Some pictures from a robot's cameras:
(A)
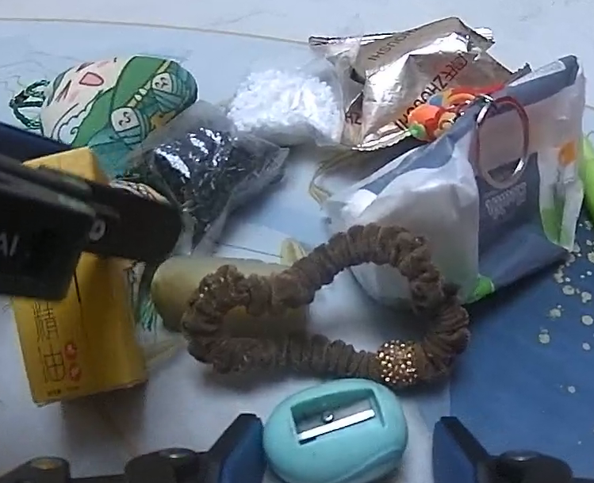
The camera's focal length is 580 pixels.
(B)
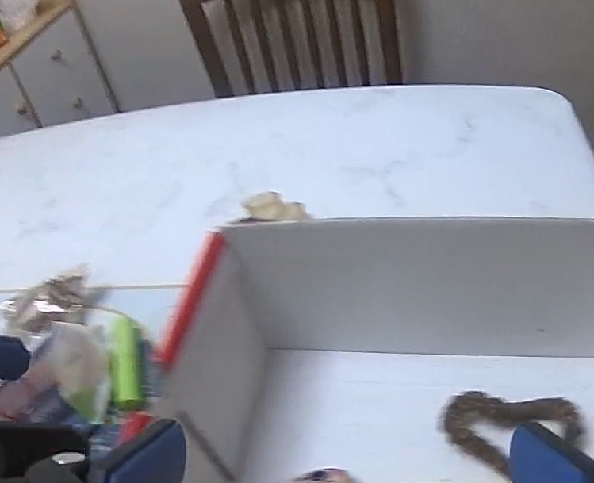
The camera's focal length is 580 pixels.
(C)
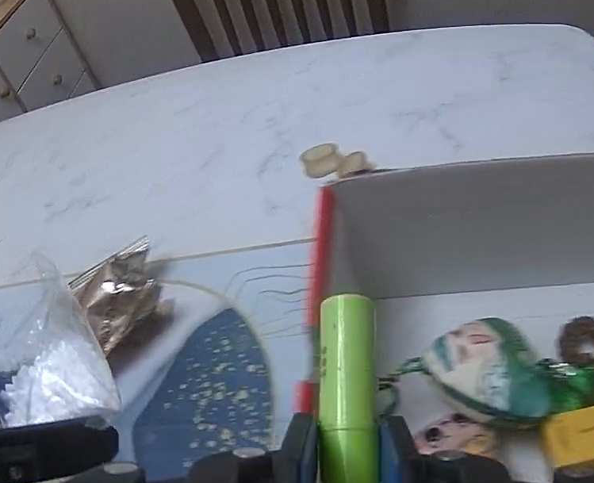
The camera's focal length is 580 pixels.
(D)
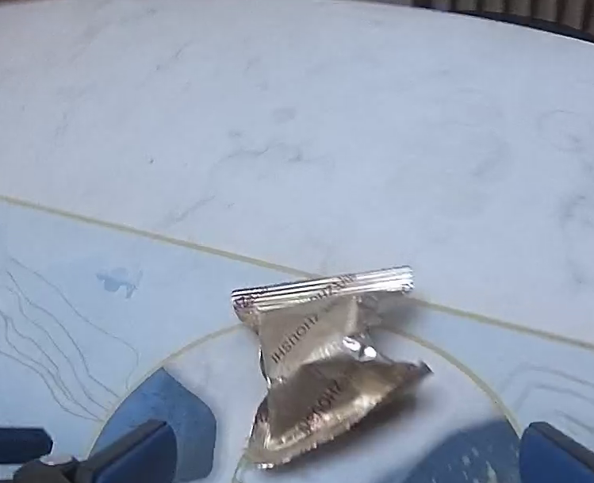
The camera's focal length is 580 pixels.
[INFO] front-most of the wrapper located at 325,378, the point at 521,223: The wrapper located at 325,378.
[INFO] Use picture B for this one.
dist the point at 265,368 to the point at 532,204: 24.6 cm.
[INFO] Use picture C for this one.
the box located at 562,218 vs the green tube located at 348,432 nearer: The green tube.
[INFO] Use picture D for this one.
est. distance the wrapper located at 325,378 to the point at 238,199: 17.0 cm.
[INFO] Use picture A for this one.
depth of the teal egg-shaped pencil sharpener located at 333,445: 14.8 cm.
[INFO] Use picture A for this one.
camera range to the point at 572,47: 35.9 cm.
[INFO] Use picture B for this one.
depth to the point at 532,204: 44.7 cm.
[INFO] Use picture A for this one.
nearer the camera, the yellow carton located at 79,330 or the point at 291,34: The yellow carton located at 79,330.
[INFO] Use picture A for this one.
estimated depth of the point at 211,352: 17.2 cm.
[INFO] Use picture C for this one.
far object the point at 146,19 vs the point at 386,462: The point at 146,19.
